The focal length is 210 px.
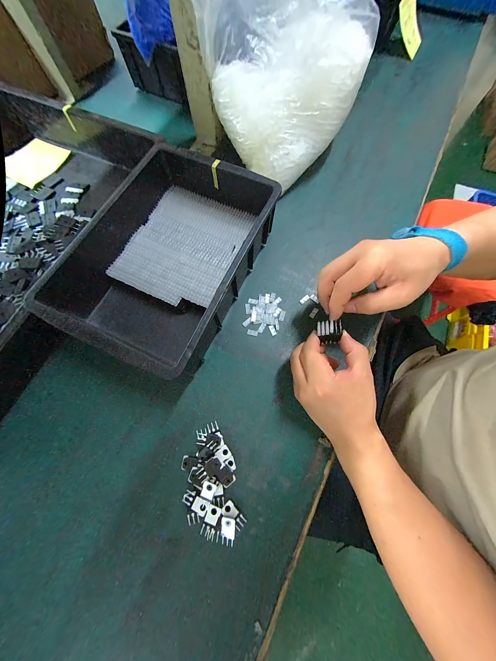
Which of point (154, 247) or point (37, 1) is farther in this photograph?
point (37, 1)

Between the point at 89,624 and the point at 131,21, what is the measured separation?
916mm

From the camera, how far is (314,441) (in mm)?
270

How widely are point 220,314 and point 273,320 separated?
7.9cm

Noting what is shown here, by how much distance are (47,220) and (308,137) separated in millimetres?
462

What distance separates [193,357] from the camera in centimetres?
29.9

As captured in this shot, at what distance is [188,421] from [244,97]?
0.480 m

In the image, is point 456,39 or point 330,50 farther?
point 456,39

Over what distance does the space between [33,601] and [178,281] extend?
1.477 ft

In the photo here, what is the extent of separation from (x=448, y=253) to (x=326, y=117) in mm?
283

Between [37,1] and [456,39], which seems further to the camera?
[456,39]

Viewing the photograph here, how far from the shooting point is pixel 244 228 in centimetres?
32.9

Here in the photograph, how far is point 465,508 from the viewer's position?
0.223m

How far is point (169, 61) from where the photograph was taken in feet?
1.382

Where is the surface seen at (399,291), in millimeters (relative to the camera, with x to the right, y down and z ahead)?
(156, -41, 217)

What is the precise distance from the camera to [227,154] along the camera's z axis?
44.3 cm

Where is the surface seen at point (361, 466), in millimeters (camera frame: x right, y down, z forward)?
(118, 142, 219)

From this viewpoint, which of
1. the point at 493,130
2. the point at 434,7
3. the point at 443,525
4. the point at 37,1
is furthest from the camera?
the point at 493,130

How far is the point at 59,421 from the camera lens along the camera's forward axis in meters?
0.289

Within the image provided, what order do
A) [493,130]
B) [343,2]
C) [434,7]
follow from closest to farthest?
1. [343,2]
2. [434,7]
3. [493,130]

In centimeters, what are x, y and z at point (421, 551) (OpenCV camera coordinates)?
(15.8, 20.1, 19.1)

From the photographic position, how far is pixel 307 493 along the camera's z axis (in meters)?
0.252

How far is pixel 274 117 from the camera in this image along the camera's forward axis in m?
0.319
